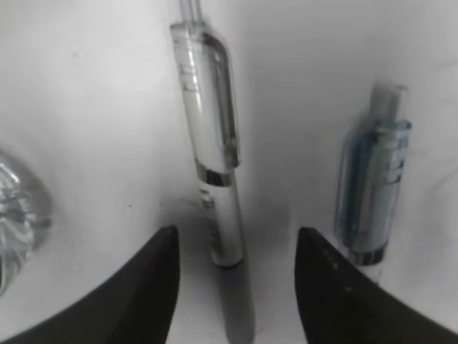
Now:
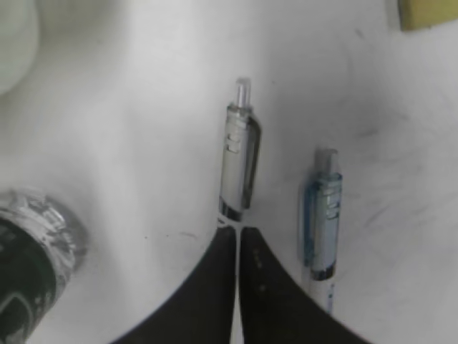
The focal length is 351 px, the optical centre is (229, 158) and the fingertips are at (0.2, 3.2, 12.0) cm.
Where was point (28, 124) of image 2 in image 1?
out of view
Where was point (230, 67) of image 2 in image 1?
out of view
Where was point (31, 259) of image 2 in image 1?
out of view
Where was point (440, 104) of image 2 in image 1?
out of view
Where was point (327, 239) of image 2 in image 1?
[381, 212]
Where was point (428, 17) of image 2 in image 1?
out of view
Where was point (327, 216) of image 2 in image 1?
[385, 179]
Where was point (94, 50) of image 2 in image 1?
out of view
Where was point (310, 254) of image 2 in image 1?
[353, 231]
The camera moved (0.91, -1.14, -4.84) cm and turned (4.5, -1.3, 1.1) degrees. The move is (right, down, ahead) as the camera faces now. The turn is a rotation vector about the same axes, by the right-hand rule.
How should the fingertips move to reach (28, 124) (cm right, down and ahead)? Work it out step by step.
Same point in image 1: out of view, so can't triangulate
Estimated depth ≈ 16.5 cm
Right of the camera = (x − centre x) × depth ÷ focal length = (28 − 229) × 16.5 ÷ 351 = -9.4 cm
Down from the camera = (y − centre y) × depth ÷ focal length = (124 − 158) × 16.5 ÷ 351 = -1.6 cm
From the fingertips = (right, down, depth) − fingertips = (-9.4, -1.6, 16.5) − (0.2, 3.2, 12.0) = (-9.6, -4.8, 4.5) cm
Between the fingers? no
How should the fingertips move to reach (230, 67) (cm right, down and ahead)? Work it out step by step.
Same point in image 1: out of view, so can't triangulate
Estimated depth ≈ 15.3 cm
Right of the camera = (x − centre x) × depth ÷ focal length = (230 − 229) × 15.3 ÷ 351 = 0.0 cm
Down from the camera = (y − centre y) × depth ÷ focal length = (67 − 158) × 15.3 ÷ 351 = -4.0 cm
From the fingertips = (right, down, depth) − fingertips = (0.0, -4.0, 15.3) − (0.2, 3.2, 12.0) = (-0.2, -7.2, 3.3) cm
Between the fingers? no
